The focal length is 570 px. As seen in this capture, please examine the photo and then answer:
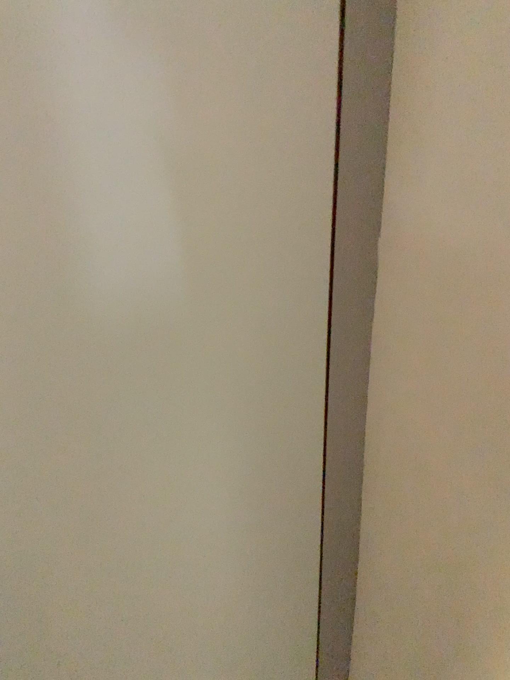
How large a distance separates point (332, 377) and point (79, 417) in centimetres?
26

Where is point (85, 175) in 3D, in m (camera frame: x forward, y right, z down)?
(0.47, -0.14, -0.13)

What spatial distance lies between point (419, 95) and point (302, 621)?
2.18 feet

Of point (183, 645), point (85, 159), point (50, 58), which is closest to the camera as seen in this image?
point (50, 58)

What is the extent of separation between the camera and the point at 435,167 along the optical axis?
0.43 metres

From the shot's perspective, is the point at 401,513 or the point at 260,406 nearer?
the point at 401,513

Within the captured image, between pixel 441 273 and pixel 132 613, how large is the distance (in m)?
0.54

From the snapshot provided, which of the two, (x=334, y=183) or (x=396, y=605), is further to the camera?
(x=396, y=605)

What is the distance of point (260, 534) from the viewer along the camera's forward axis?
68cm

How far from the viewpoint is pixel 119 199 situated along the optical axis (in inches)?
19.1

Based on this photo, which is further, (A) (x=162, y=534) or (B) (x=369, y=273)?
(A) (x=162, y=534)

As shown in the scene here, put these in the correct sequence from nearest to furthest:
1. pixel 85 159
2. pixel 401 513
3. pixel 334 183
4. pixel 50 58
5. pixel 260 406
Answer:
pixel 50 58 → pixel 85 159 → pixel 334 183 → pixel 401 513 → pixel 260 406

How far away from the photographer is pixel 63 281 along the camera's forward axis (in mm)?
501

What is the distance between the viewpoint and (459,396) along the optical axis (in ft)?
1.40

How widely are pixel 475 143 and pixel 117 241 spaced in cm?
30

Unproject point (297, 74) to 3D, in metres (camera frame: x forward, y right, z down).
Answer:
(0.48, 0.04, -0.22)

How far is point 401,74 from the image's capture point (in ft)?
1.56

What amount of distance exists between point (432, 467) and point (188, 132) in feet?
1.15

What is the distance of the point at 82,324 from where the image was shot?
20.5 inches

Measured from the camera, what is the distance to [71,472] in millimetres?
582

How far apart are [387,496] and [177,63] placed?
18.0 inches

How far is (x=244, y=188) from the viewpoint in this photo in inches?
19.9

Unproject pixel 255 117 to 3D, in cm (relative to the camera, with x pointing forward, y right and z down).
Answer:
(48, 0, -18)
